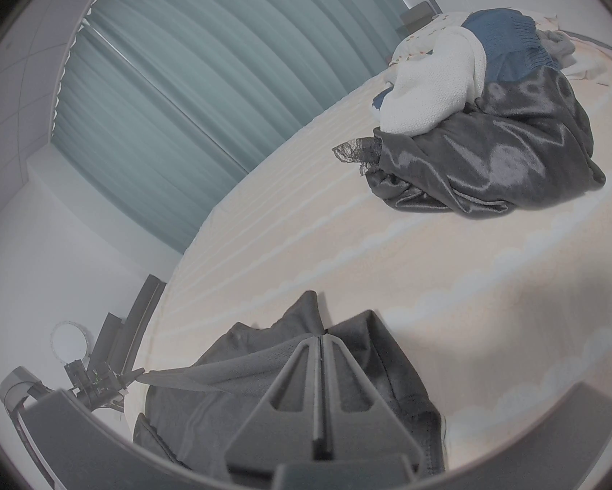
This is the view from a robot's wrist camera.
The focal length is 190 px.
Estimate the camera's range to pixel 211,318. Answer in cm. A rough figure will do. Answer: 31
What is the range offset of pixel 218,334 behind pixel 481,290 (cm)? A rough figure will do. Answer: 18
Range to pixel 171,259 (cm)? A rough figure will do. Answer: 218
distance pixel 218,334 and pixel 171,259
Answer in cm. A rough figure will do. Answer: 252
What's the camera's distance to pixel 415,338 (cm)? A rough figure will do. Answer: 10
